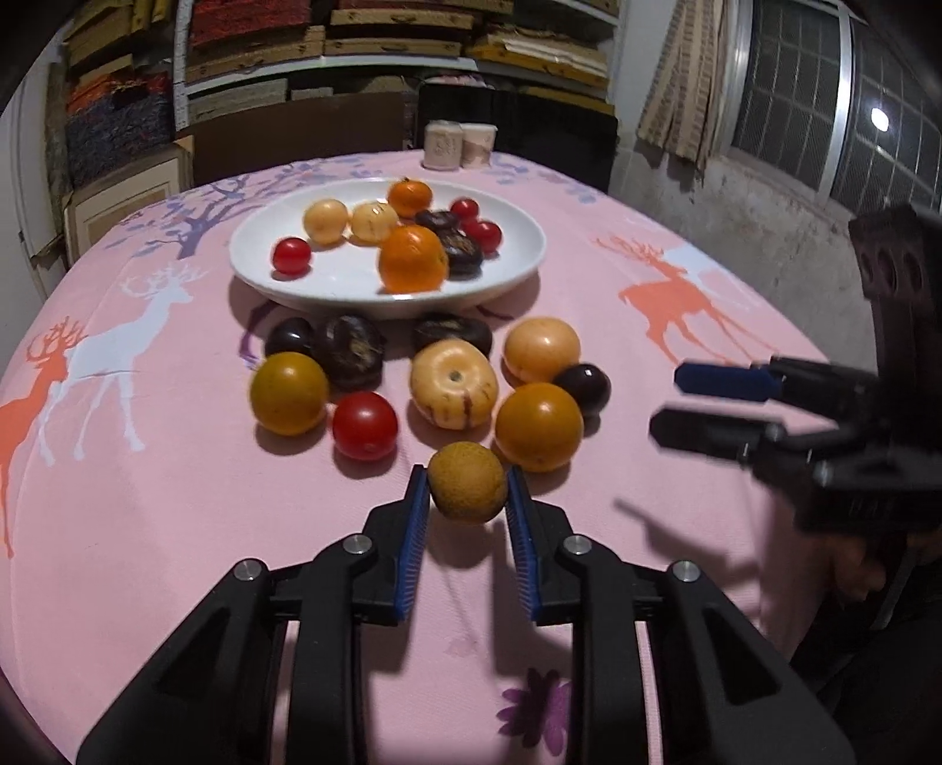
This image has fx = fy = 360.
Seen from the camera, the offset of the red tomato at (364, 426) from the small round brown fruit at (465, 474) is 4.0 centimetres left, 1.1 centimetres up and 3.2 centimetres forward.
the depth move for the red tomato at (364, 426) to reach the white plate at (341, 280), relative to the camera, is farther
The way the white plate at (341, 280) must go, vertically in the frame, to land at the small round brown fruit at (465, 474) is down.
